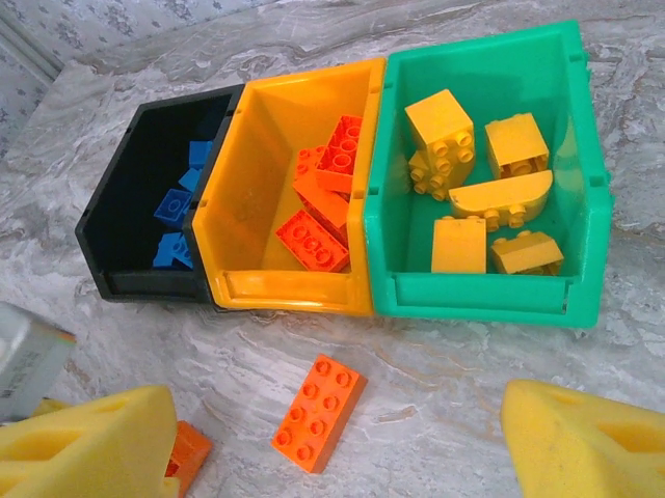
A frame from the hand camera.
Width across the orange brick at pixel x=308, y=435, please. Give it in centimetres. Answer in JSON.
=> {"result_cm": 3.5}
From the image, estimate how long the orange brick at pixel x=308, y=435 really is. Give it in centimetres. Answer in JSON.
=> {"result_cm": 6.2}
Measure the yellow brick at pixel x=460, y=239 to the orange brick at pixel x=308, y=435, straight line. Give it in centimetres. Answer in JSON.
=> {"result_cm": 15.1}
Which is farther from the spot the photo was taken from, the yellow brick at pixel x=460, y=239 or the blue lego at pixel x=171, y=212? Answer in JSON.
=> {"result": "blue lego"}
